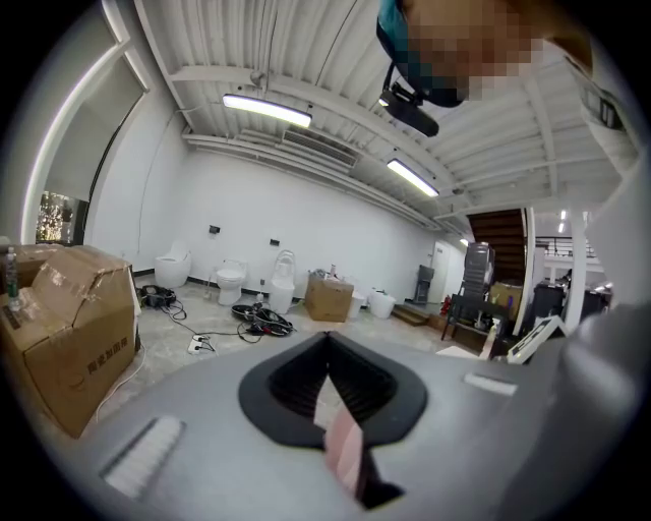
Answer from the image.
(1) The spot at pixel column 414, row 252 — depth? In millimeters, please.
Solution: 3923 mm
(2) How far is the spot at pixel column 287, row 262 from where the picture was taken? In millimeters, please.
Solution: 2594 mm
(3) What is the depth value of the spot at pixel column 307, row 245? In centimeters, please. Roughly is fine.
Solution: 289 cm
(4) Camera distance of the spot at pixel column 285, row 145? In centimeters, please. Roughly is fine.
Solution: 208 cm
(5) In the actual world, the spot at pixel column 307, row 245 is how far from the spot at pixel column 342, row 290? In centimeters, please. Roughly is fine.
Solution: 111 cm
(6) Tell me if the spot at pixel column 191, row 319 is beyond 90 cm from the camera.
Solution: yes
